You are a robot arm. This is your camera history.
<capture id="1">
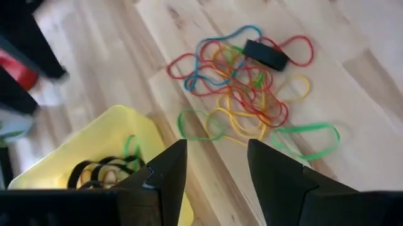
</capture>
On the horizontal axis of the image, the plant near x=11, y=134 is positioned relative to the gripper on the left.
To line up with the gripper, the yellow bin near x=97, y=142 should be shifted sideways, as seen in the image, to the right.
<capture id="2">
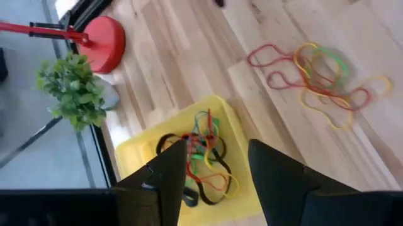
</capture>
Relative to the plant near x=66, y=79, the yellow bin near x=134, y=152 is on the right in the image.
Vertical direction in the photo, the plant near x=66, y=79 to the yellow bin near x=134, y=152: down.
